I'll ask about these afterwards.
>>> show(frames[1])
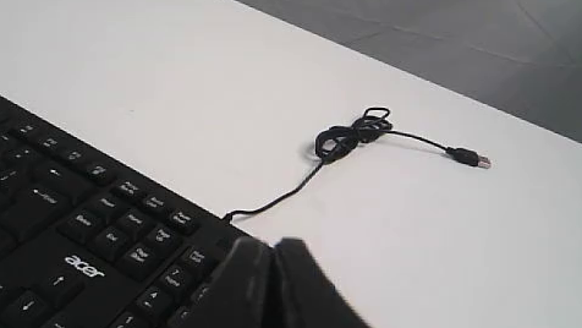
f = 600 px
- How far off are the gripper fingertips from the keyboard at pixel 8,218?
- Approx. 24.0 cm
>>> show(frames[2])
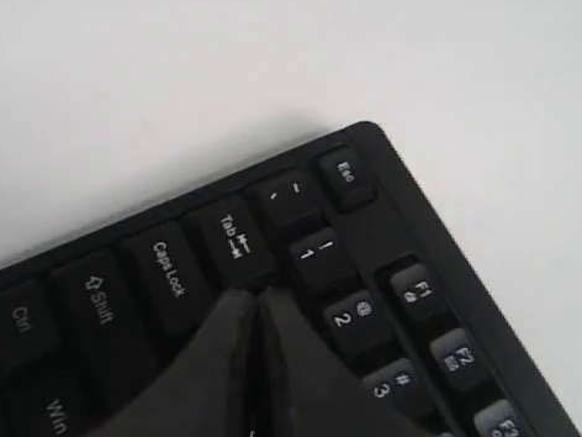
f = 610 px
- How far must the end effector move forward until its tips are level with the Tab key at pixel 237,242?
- Approx. 4.7 cm
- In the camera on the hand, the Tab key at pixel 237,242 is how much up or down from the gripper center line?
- Up 0.4 cm
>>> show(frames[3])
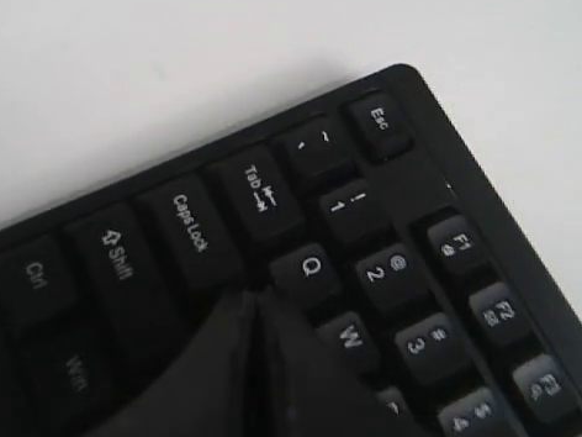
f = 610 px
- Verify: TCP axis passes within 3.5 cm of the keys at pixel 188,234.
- Yes
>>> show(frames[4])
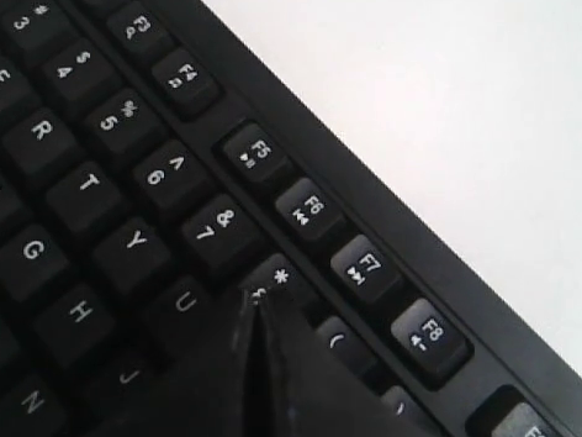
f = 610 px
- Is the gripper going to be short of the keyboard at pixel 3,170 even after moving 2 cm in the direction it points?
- Yes
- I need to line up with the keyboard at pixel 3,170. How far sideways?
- Left 6.1 cm
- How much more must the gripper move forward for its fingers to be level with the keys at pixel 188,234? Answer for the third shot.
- Approx. 3.4 cm
